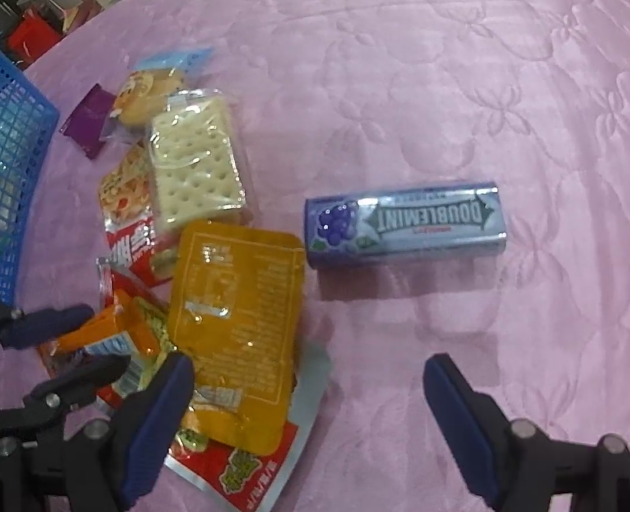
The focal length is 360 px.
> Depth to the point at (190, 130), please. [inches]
Approx. 6.7 in
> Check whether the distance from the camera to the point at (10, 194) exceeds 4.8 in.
Yes
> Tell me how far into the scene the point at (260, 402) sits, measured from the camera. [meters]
Approx. 0.128 m
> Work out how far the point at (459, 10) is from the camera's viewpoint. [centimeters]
Approx. 16.8 cm
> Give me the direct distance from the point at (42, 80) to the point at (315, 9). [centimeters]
Approx. 37.4 cm
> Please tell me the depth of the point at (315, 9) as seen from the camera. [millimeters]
Approx. 197 mm
